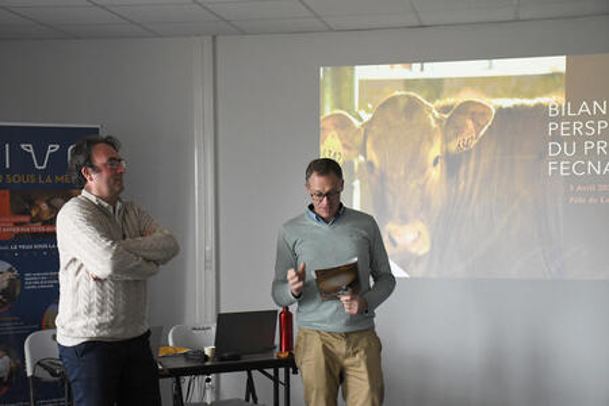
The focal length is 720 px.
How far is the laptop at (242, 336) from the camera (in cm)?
379.3
